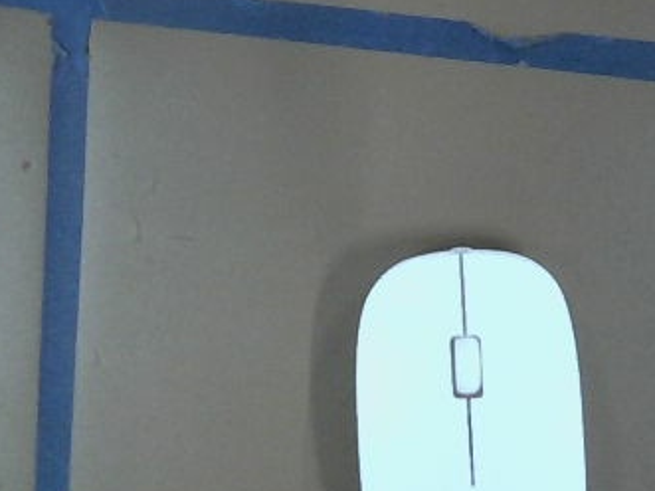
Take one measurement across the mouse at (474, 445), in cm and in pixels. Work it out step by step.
Real size: about 5.7 cm
Opposite edges: (358, 453), (583, 439)
Size in pixels = sqrt((583 - 358)^2 + (453 - 439)^2) = 225 px
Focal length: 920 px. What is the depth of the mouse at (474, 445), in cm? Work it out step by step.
Depth = focal length * real size / size in pixels = 920 * 5.7 / 225 = 23.3 cm
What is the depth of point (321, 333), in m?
0.254
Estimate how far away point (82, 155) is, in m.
0.246
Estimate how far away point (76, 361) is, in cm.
25.8
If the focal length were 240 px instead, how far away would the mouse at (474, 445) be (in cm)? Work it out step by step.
Depth = focal length * real size / size in pixels = 240 * 5.7 / 225 = 6.1 cm
